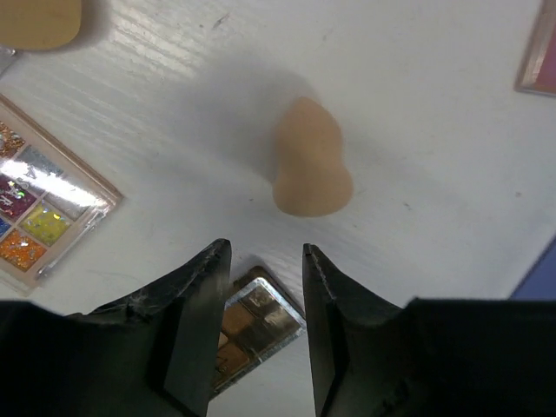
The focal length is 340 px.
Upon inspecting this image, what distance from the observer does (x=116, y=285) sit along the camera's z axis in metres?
0.189

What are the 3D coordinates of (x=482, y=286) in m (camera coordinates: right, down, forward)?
(0.143, 0.052, 0.237)

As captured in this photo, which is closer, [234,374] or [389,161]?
[389,161]

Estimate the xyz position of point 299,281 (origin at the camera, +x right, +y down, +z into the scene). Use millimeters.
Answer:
(13, 42, 209)

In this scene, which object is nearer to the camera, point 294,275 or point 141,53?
point 141,53

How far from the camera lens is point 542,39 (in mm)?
179

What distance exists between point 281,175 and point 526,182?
0.160m

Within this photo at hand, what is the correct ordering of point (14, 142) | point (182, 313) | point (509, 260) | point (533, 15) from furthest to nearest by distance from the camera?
point (509, 260), point (533, 15), point (14, 142), point (182, 313)

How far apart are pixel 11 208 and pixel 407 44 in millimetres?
212

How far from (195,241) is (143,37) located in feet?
0.338

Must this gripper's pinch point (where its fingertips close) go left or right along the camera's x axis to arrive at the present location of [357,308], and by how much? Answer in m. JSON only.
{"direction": "right", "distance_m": 0.024}

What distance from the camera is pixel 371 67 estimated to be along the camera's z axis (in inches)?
6.84

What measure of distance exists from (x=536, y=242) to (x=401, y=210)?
10.9 centimetres

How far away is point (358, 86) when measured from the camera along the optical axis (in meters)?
0.176

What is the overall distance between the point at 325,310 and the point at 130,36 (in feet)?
0.480

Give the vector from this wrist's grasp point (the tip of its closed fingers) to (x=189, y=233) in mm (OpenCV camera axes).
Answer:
(-42, -5, 37)

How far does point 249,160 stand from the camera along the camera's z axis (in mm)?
179

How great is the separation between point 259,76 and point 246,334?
14.8cm

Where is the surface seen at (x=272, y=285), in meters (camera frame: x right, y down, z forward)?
(-0.003, 0.043, 0.200)

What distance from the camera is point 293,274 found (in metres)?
0.207

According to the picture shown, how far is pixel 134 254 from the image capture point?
185 mm

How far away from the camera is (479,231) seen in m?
0.220

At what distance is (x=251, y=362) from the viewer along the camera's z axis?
0.708ft

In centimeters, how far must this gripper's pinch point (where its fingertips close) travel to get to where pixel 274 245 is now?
4.9

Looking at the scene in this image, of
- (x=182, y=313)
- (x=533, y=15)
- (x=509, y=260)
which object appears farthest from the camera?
(x=509, y=260)

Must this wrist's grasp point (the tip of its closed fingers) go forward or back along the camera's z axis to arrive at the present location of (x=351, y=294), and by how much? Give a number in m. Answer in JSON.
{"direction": "back", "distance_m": 0.061}

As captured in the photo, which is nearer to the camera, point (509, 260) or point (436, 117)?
point (436, 117)
